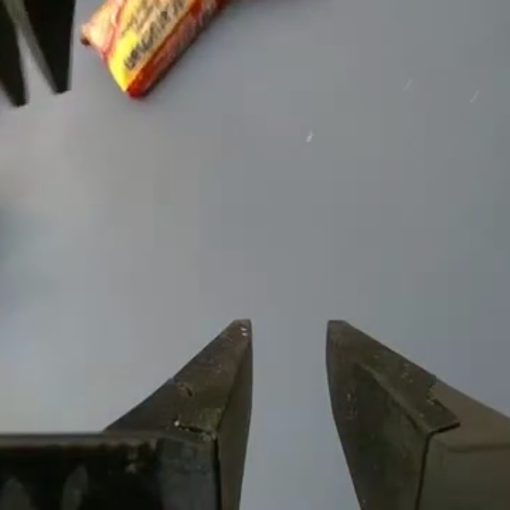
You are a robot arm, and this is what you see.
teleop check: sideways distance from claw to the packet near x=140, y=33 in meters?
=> Approximately 0.111 m left.
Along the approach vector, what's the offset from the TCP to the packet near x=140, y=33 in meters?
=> 0.376 m in the pointing direction.
